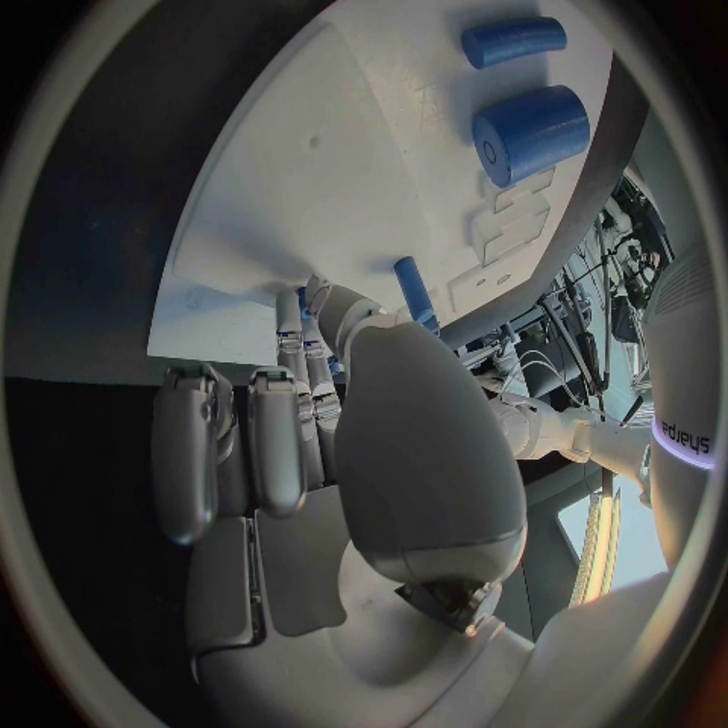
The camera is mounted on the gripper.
the depth at the peg at (411,290) (centimeters)? Format: JSON
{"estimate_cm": 12.9}
What's the z-distance of pixel (428,235) from the camera (centimeters)? Format: JSON
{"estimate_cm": 13.7}
Depth estimate for pixel (389,296), please. (Unit: centimeters) Format: JSON
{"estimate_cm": 19.0}
How far is pixel (275,237) from me, looking through this camera (centimeters)? Format: JSON
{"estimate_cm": 9.8}
What's the 3D distance the peg at (411,290) to pixel (389,296) (centimeters)? Format: JSON
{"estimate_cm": 6.2}
Please identify which of pixel (184,254) and pixel (434,214) is nearest the camera. Format: JSON
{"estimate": "pixel (184,254)"}
What's the range from the camera to pixel (244,241) (centimeters)? Format: JSON
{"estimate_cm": 9.1}
